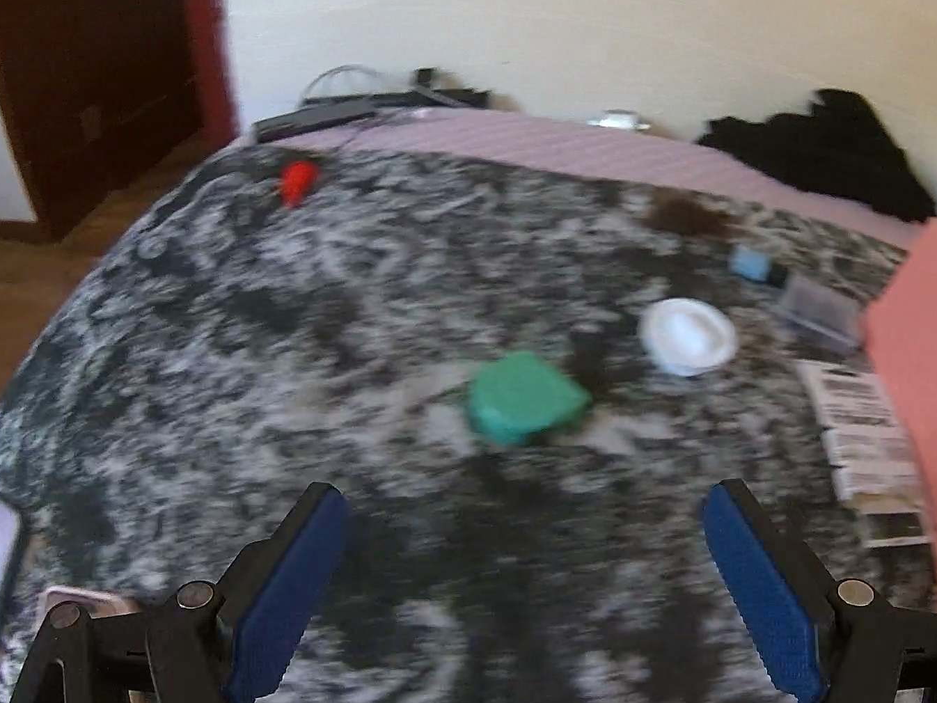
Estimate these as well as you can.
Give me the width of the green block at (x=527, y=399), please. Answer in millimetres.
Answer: About 66 millimetres.
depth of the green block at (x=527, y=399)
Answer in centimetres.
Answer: About 27.6 centimetres.
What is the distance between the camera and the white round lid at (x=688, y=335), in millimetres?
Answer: About 311 millimetres.
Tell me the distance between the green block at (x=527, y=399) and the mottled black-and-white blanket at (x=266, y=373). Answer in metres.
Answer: About 0.185 metres.
